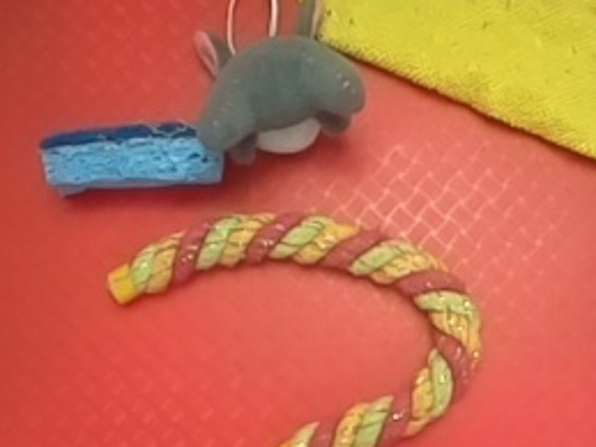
With x increasing rightward, is the step dx from the blue sponge to the image centre positive? Yes
If the two vertical halves of the frame changed places, would the blue sponge be found to the right of the centre line? Yes
